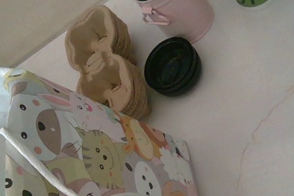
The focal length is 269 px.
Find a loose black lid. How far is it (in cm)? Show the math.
Location: (172, 66)
Endpoints: (152, 88), (193, 47)
Apparent span = √((193 − 152)² + (88 − 47)²) = 58 px
Real span ≈ 8.8 cm
Depth = focal length × real span / apparent span = 269 × 8.8 / 58 = 40.8 cm
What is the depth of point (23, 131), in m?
0.165
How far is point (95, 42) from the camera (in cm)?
49.4
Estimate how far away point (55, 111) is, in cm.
19.7
